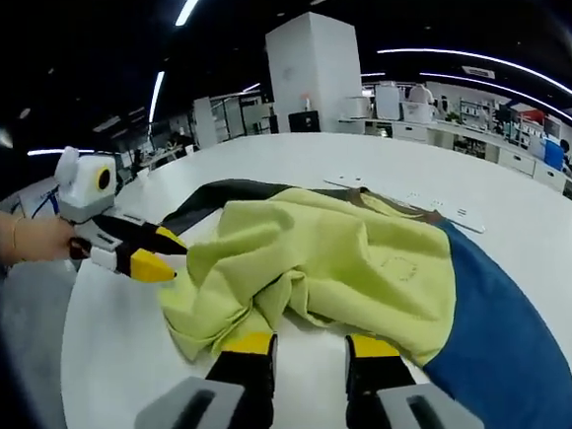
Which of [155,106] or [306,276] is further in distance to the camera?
[155,106]

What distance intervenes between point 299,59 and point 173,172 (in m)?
2.466

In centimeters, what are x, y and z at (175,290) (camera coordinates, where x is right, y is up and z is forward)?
(-10.9, -6.9, 17.0)

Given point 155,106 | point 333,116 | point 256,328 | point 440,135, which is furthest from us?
point 155,106

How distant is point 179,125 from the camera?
5318 mm

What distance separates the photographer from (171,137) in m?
4.940

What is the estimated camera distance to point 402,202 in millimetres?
277

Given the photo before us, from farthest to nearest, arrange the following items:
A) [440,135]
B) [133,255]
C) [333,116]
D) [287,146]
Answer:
[333,116]
[440,135]
[287,146]
[133,255]

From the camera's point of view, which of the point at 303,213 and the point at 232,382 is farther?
the point at 303,213

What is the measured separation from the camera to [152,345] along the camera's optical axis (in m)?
0.132

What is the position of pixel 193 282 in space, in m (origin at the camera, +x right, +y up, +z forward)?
(-0.089, -0.062, 0.177)

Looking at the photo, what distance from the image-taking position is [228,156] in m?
0.915

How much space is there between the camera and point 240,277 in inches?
5.78

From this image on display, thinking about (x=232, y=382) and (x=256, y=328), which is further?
(x=256, y=328)

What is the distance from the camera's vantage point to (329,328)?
0.132 meters

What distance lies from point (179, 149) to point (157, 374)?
17.840 ft

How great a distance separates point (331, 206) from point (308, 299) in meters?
0.112

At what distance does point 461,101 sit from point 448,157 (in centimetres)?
622.5

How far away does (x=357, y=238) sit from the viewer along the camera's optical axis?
0.159 metres

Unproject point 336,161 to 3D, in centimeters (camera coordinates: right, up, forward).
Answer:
(12.9, 14.1, 52.0)

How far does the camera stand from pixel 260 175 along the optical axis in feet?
1.674

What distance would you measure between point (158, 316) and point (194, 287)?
0.186ft

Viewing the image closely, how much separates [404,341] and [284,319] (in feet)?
0.302
